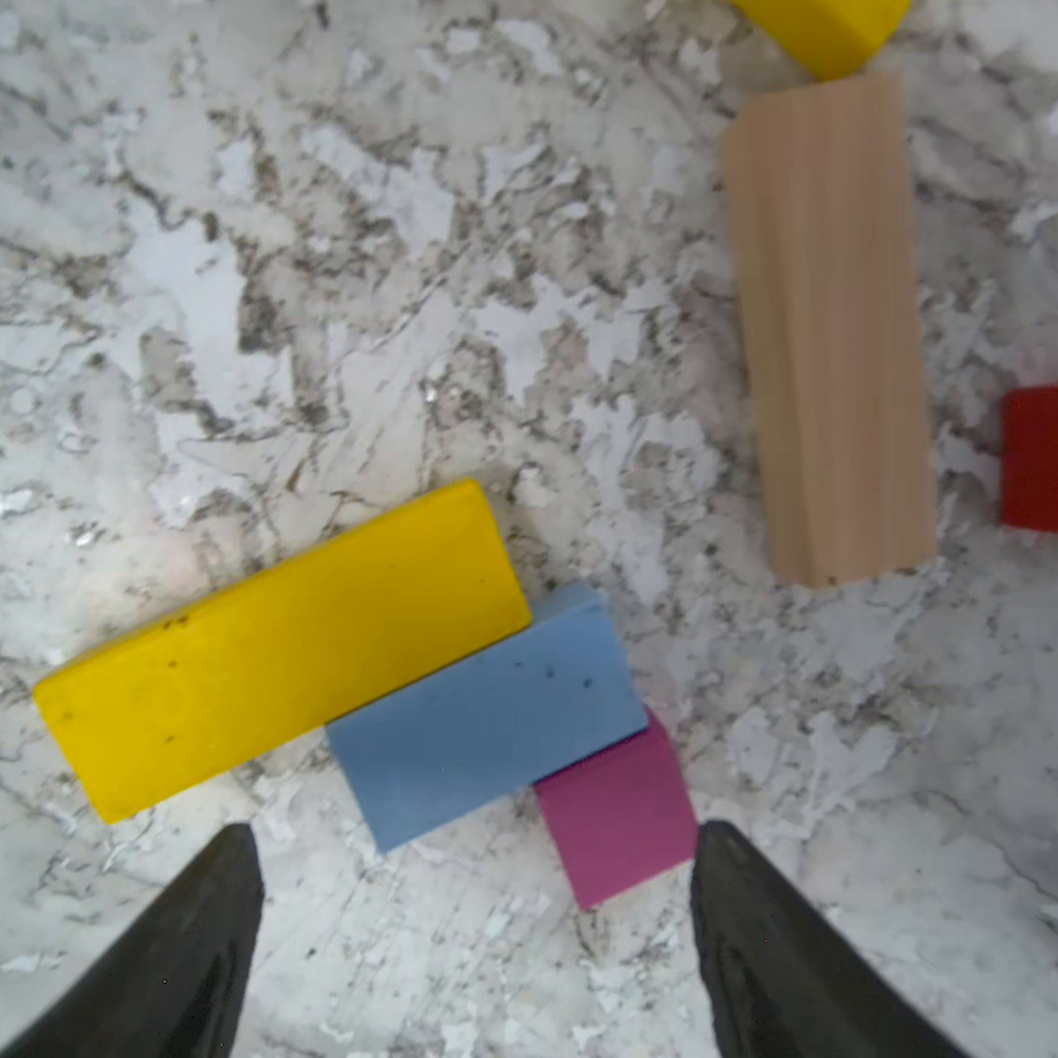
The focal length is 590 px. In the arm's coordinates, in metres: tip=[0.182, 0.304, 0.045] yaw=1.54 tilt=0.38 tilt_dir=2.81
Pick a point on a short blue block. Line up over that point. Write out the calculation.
Short blue block: pixel (512, 714)
Where the gripper would land: (449, 781)
Gap right in the picture ~ 0.013 m
Gap up in the picture ~ 0.013 m
Picture right, in the arm's axes = (cos(yaw), sin(yaw)) = (cos(1.54), sin(1.54)) = (0.031, 1.000)
Picture up, in the arm's axes = (-sin(yaw), cos(yaw)) = (-1.000, 0.031)
Move = gap right * picture right + gap up * picture up = 0.013 * (0.031, 1.000) + 0.013 * (-1.000, 0.031) = (-0.013, 0.013) m
Goal = tip + move = (0.182, 0.304) + (-0.013, 0.013) = (0.169, 0.317) m
Distance to move = sqrt((-0.013)**2 + 0.013**2) = 0.018 m
Already lined up (within 0.02 m)? 0.018 < 0.02, so yes
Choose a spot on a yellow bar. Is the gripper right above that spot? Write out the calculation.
Yellow bar: pixel (236, 674)
Where the gripper would land: (449, 781)
Gap right in the picture ~ -0.041 m
Gap up in the picture ~ 0.023 m
Picture right, in the arm's axes = (cos(yaw), sin(yaw)) = (cos(1.54), sin(1.54)) = (0.031, 1.000)
Picture up, in the arm's axes = (-sin(yaw), cos(yaw)) = (-1.000, 0.031)
Move = gap right * picture right + gap up * picture up = -0.041 * (0.031, 1.000) + 0.023 * (-1.000, 0.031) = (-0.024, -0.040) m
Goal = tip + move = (0.182, 0.304) + (-0.024, -0.040) = (0.158, 0.264) m
Distance to move = sqrt((-0.024)**2 + (-0.040)**2) = 0.047 m
Lined up (within 0.02 m)? 0.047 >= 0.02, so no
